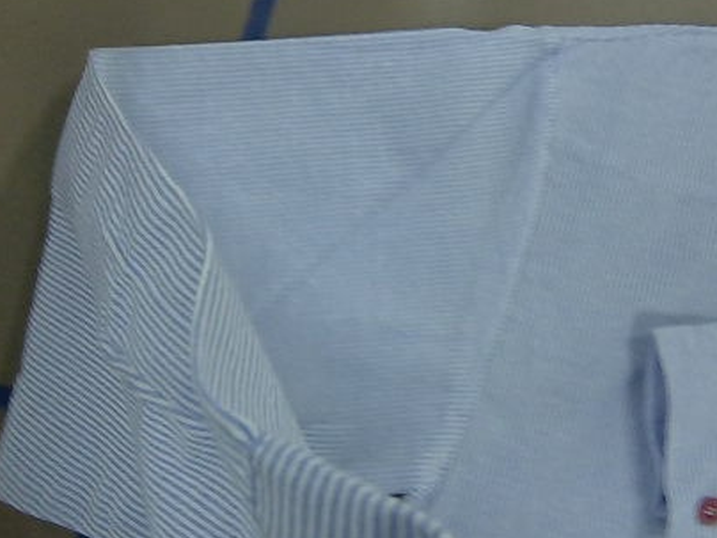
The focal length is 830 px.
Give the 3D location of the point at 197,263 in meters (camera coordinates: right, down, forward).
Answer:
(-0.055, -0.002, 0.288)

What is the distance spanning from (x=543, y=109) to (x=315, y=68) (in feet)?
0.358

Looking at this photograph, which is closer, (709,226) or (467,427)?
(467,427)

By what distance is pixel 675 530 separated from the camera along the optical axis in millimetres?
361

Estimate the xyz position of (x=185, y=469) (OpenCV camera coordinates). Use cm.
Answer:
(-5.3, 6.2, 26.1)

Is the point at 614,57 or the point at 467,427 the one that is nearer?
the point at 467,427

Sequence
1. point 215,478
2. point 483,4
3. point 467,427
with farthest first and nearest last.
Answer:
1. point 483,4
2. point 467,427
3. point 215,478

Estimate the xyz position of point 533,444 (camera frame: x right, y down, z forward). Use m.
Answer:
(0.076, 0.076, 0.358)

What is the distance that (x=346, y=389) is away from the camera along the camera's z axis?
363mm

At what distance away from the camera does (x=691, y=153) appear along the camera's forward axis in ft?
1.285

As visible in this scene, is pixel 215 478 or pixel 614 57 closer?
pixel 215 478

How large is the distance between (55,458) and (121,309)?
8.5 centimetres

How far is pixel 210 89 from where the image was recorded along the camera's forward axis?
0.368m

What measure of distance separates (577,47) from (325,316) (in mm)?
177

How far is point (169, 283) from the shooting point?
287 millimetres

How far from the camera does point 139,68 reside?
364 mm

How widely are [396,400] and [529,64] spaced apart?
169mm

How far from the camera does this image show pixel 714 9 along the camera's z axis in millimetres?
402

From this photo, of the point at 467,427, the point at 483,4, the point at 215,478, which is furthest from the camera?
the point at 483,4

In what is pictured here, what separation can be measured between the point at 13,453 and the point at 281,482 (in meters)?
0.187

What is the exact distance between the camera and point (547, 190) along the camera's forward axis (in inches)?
14.99

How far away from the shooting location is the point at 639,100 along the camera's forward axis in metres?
0.391

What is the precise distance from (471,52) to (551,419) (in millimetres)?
172
